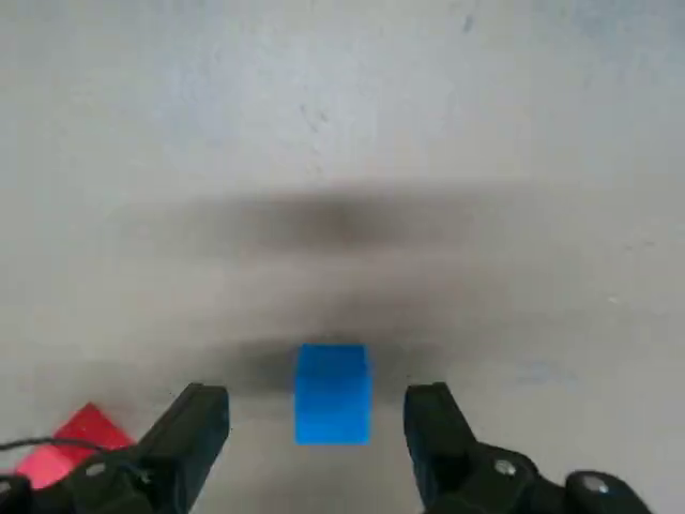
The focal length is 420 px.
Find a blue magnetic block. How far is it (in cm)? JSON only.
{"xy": [334, 374], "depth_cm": 19.1}
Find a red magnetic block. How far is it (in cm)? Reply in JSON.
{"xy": [48, 463], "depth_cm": 19.0}
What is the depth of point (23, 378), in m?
0.22
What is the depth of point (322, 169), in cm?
19.8
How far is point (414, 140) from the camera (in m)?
0.20
